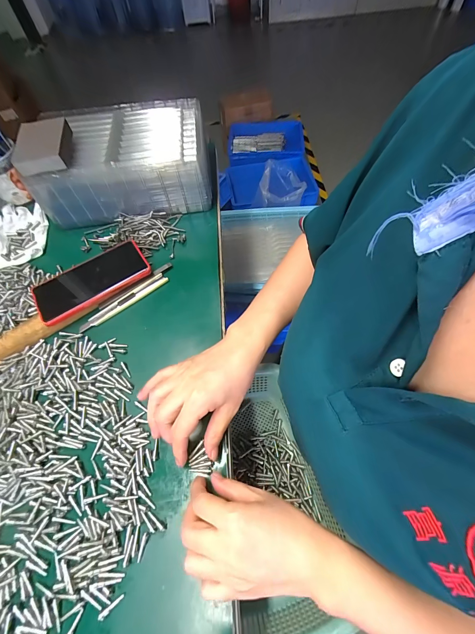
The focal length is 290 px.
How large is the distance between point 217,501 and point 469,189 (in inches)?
11.14

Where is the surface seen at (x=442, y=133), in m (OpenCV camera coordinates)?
(0.127, -0.113, 0.179)

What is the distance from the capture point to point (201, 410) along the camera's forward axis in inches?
11.29

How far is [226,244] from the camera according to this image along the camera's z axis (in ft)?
2.67

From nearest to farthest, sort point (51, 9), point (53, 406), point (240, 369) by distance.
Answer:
point (240, 369), point (53, 406), point (51, 9)

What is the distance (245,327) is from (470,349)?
21.2 centimetres

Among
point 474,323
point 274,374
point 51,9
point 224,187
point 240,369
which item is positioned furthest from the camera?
point 51,9

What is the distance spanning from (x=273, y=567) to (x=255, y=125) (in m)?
1.82

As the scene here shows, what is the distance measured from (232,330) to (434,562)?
239mm

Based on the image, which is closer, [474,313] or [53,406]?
[474,313]

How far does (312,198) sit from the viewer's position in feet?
4.37

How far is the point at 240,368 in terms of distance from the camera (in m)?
0.31

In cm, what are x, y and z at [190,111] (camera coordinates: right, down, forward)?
(-8.1, -35.1, 49.6)

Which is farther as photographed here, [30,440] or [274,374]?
[274,374]

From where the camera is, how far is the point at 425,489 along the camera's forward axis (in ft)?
0.55

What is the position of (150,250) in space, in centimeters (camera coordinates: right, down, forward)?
(-14.3, -10.9, 47.5)

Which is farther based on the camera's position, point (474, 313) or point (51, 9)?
point (51, 9)

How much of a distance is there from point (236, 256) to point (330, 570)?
687 mm

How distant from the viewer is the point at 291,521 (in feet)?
0.80

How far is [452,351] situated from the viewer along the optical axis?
16.4 centimetres

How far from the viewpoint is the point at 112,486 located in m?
0.31

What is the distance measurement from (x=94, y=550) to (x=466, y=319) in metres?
0.37

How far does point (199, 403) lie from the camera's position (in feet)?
0.94
